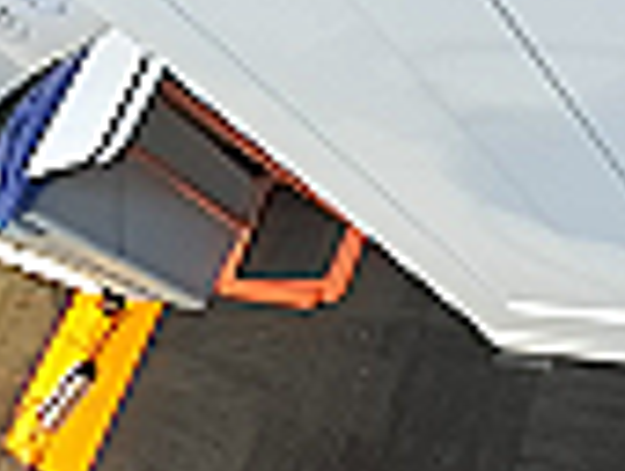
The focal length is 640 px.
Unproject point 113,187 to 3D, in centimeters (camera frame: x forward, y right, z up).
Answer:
(155.8, -49.1, 11.8)

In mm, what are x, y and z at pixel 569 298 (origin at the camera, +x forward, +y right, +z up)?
(917, 357, -87)

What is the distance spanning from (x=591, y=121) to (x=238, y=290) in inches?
49.22

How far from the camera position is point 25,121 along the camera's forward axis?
151.3cm

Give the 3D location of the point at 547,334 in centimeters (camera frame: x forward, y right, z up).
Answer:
(107.8, 38.4, -16.2)

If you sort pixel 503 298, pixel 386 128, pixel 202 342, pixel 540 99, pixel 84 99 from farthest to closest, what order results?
pixel 202 342 → pixel 84 99 → pixel 503 298 → pixel 386 128 → pixel 540 99

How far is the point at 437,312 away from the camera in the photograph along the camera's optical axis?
1319 mm

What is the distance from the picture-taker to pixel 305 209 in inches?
67.09

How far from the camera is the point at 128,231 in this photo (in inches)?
62.82

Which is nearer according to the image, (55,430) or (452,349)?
(452,349)

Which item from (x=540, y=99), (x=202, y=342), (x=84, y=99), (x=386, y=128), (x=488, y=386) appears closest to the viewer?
(x=540, y=99)

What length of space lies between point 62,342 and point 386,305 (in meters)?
1.288

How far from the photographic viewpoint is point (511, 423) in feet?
3.652

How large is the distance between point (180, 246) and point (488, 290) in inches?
36.45

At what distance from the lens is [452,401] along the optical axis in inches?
47.37

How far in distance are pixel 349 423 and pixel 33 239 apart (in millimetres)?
896

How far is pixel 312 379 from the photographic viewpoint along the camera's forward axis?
4.736 ft

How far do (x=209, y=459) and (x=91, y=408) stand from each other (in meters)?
0.546

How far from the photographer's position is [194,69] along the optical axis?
0.708m

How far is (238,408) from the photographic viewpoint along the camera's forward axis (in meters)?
1.544

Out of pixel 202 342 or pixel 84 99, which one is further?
pixel 202 342

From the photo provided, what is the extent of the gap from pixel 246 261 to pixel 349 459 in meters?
0.649

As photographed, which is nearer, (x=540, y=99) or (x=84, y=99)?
(x=540, y=99)
